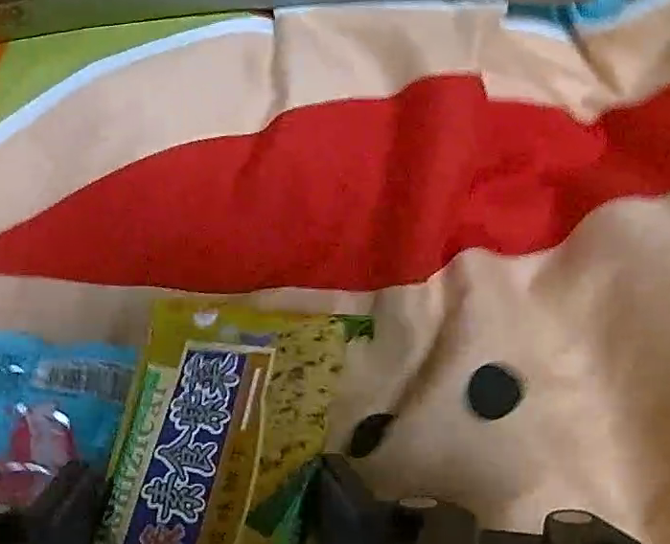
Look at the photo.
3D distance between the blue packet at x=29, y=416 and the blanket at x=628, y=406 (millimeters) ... 149
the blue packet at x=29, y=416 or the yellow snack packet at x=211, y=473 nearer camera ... yellow snack packet
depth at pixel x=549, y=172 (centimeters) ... 20
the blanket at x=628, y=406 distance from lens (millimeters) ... 151
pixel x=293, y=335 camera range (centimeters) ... 17
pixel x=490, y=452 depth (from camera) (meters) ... 0.15
